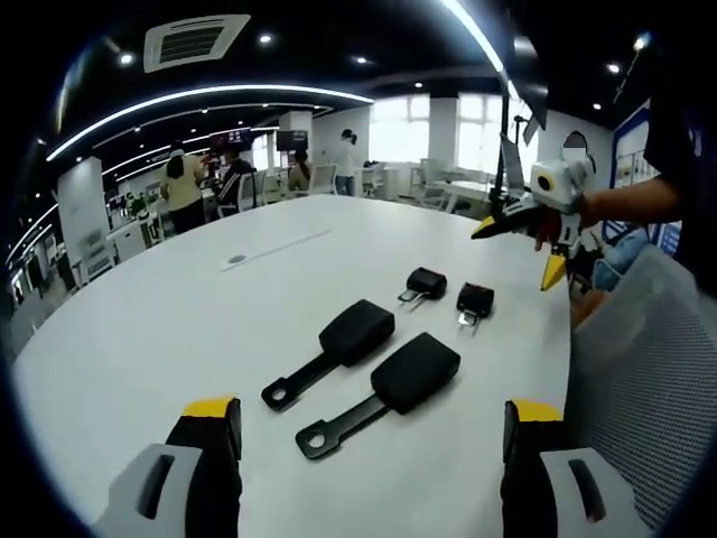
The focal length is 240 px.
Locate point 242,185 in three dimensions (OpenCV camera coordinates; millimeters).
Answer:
(-1414, -1136, 2236)

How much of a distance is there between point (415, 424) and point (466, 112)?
4858mm

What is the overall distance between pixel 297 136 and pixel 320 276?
3.408 meters

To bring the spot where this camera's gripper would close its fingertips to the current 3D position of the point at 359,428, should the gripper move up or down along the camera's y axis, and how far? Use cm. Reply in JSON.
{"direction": "down", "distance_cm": 6.5}

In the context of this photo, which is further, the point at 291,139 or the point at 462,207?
the point at 291,139

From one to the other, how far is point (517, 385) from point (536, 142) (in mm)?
4278

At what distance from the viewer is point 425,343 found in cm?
22.2

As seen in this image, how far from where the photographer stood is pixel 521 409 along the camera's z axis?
0.246ft

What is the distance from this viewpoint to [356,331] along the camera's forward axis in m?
0.243

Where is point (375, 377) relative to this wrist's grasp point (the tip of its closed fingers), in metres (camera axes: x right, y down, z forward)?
(0.004, 0.022, 0.083)

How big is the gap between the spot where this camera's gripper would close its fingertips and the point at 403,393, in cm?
7.8

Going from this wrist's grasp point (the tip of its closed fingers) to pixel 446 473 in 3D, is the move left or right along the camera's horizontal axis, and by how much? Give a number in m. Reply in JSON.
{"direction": "right", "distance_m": 0.059}

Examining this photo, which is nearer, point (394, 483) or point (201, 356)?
point (394, 483)

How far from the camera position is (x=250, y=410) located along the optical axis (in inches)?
7.29

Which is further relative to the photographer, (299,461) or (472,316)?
(472,316)

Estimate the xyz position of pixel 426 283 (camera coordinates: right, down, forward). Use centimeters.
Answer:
(8.4, -0.4, 33.5)

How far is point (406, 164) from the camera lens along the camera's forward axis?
4216 millimetres

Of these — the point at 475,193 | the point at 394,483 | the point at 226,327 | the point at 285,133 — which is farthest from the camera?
the point at 285,133

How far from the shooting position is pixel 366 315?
0.261m

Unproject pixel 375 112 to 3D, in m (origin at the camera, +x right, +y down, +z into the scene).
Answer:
(0.181, -3.871, 4.262)

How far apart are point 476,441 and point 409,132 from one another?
512.8cm

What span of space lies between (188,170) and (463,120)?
171.02 inches

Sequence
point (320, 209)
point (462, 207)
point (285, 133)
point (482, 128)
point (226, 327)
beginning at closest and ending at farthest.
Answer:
point (226, 327), point (320, 209), point (462, 207), point (285, 133), point (482, 128)

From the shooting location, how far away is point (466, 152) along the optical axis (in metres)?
3.557

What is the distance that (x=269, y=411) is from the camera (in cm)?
18.8

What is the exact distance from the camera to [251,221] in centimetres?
76.8

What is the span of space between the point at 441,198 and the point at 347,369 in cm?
273.9
